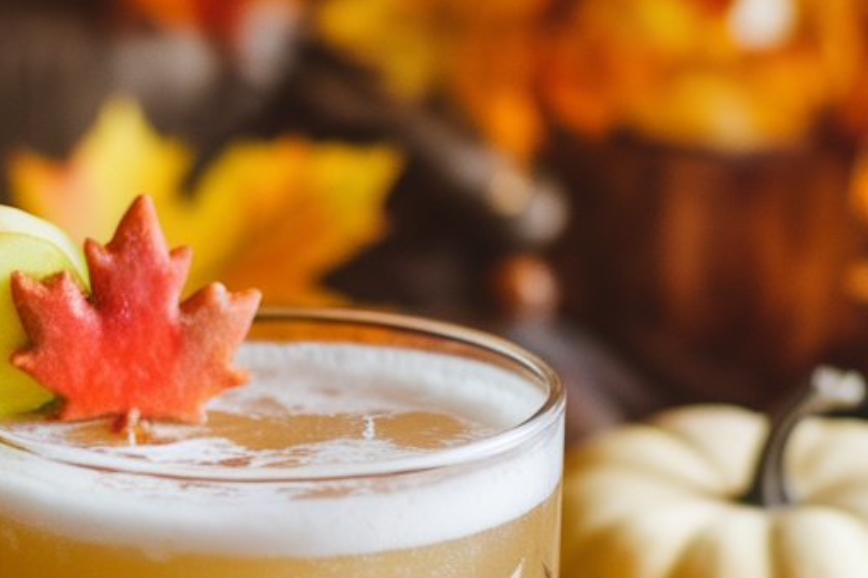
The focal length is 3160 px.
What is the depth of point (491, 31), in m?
0.85
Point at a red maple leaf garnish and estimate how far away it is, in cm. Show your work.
Location: (133, 329)
Opposite edges: (23, 323), (244, 336)
Apparent size = √((244 - 23)² + (336 - 323)²) = 221 px
True size ≈ 3.1 cm
Distance from the camera = focal length × true size / apparent size = 3160 × 3.1 / 221 = 44.3 cm
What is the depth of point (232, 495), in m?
0.43
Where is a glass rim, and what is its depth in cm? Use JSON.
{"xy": [307, 474], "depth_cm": 42.4}
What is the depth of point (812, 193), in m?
0.73
